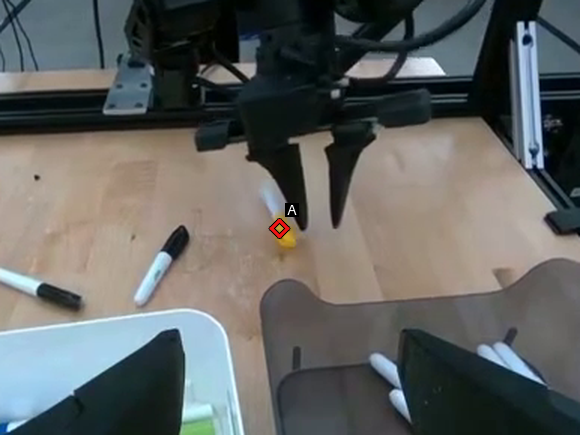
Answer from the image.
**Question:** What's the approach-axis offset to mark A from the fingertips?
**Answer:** 31.2 cm

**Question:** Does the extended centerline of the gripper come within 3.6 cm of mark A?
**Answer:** no

